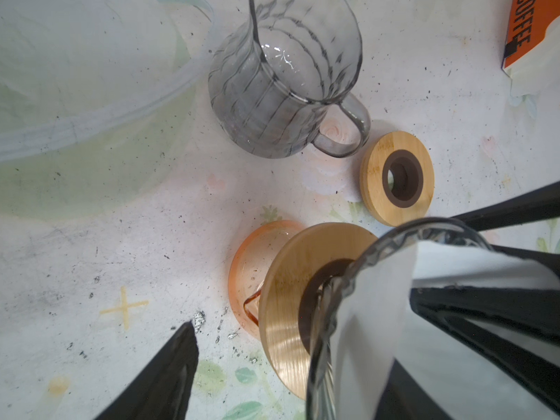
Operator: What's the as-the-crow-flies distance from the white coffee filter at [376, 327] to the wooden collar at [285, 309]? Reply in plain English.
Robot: It's about 67 mm.
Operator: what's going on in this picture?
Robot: black gripper fingers are holding white paper in a glass piece above a wooden collar, with other glassware and wooden parts on a pale patterned surface.
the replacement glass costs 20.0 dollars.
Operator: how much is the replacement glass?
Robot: 20.0 dollars
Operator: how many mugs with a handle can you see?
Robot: there is one mug with a handle.
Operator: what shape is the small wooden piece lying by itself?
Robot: it's round with a hole in the middle, like a ring.
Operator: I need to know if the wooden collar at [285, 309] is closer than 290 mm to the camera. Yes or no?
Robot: yes
